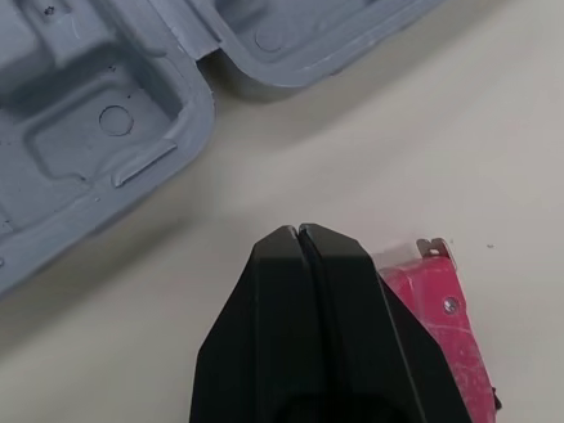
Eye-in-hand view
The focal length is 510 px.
**Looking at this photo, what's the depth of the spot at pixel 428,246? Round it.**
14 centimeters

**how far away is the spot at pixel 292,61 from the camera in this shot
Round it.**
12 centimeters

**How far into the scene is the spot at pixel 116,388, counting from the camera? Round it.**
11 centimeters

